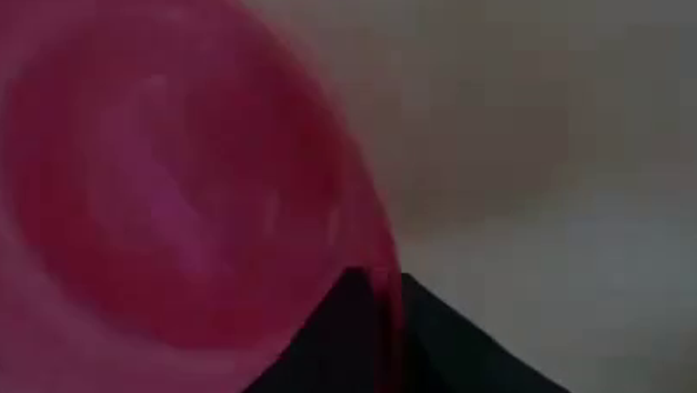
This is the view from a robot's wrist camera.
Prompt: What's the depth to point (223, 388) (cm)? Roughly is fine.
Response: 13 cm

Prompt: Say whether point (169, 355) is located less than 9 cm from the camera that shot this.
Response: no

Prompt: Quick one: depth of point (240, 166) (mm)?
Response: 123 mm

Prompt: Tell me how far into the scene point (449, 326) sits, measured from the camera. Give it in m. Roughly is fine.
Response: 0.08 m

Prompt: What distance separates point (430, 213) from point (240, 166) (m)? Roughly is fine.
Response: 0.04 m

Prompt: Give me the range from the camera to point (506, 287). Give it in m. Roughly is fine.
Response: 0.12 m

